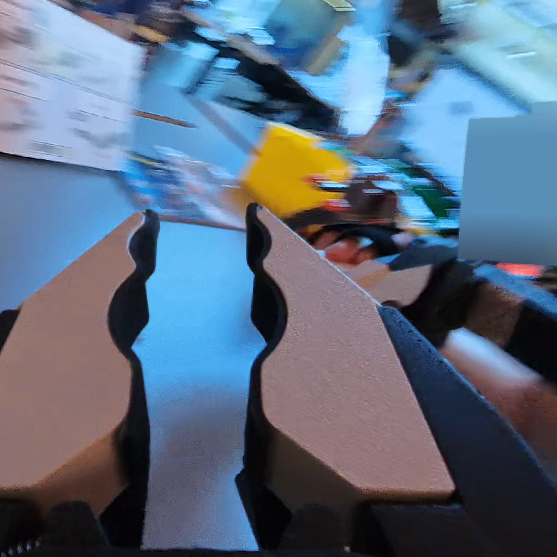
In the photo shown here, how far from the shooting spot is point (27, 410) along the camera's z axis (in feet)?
0.23

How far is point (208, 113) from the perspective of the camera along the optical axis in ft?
3.23

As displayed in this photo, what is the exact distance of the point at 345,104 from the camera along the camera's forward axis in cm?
145.0

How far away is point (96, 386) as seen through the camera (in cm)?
7.5

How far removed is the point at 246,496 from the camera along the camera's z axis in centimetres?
28.1

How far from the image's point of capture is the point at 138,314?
0.10 metres

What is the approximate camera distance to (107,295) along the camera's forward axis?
0.308 ft

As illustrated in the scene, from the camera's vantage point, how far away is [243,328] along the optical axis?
1.388 ft
